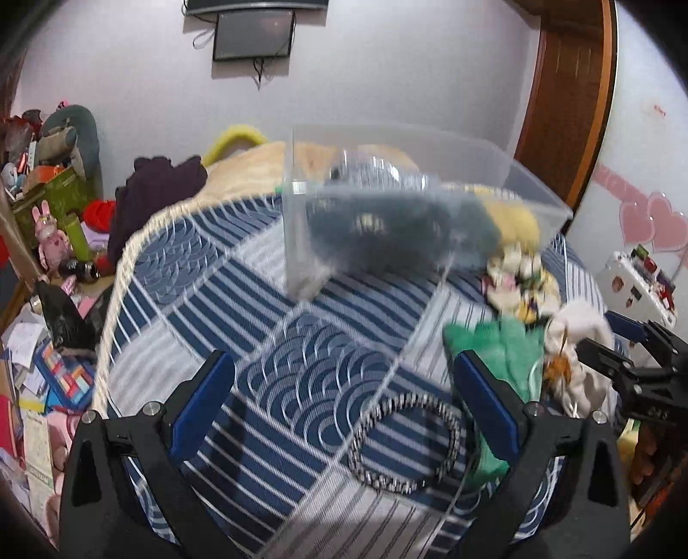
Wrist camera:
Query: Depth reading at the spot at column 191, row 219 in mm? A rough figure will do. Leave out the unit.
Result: 207
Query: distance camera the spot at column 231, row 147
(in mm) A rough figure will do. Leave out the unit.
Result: 1228
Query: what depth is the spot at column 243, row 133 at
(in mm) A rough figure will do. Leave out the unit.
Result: 1201
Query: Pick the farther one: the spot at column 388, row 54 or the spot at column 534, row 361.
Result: spot at column 388, row 54
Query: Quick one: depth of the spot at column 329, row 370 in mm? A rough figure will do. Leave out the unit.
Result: 145
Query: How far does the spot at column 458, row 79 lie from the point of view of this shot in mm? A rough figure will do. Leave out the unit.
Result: 1277
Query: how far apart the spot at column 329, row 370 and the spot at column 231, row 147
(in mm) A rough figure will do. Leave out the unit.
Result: 1461
